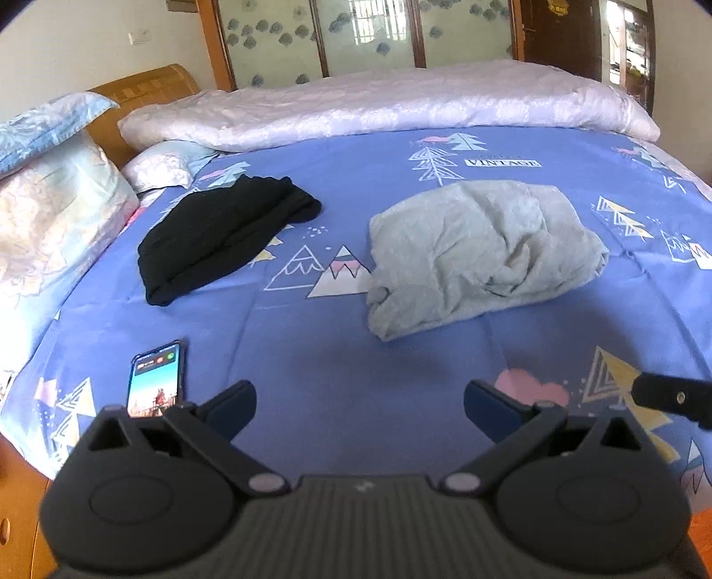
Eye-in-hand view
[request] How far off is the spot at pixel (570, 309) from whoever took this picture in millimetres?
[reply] 290 mm, roughly.
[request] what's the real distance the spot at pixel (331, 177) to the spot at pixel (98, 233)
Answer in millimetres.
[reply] Around 532 mm.
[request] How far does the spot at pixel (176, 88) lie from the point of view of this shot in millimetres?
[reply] About 1182 mm.
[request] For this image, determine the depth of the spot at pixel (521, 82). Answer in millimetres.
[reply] It's roughly 849 mm from the lens.
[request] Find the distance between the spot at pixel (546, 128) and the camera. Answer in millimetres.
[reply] 736 mm, roughly.
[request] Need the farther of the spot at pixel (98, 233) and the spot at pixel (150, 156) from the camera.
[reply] Looks like the spot at pixel (150, 156).
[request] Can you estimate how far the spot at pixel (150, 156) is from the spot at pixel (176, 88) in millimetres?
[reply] Roughly 830 mm in a straight line.
